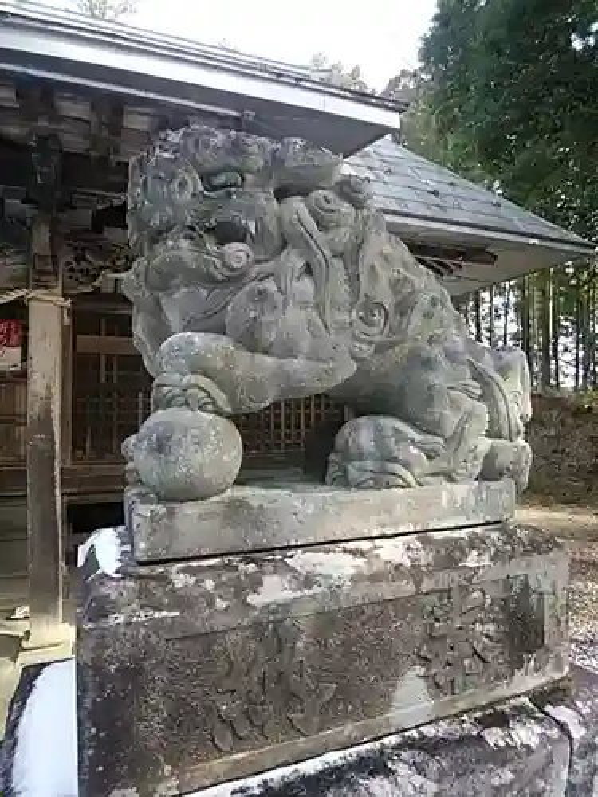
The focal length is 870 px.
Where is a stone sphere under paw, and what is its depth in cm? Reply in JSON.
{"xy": [187, 455], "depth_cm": 159.6}
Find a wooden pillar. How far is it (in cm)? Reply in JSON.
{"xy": [47, 413], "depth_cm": 413.9}
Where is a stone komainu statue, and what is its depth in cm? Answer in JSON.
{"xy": [300, 324], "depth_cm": 176.0}
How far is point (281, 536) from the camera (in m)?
1.724
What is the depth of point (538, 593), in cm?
190.2
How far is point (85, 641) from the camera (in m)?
1.470
